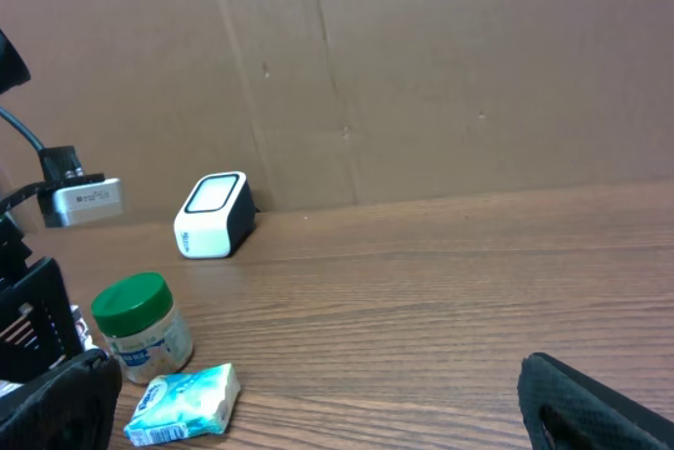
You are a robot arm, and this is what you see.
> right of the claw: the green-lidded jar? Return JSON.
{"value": false}
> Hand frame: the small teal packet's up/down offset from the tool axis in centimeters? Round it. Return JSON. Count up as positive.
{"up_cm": -18}
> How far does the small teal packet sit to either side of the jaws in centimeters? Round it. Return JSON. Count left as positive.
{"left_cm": 11}
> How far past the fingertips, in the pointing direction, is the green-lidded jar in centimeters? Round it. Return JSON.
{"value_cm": 21}
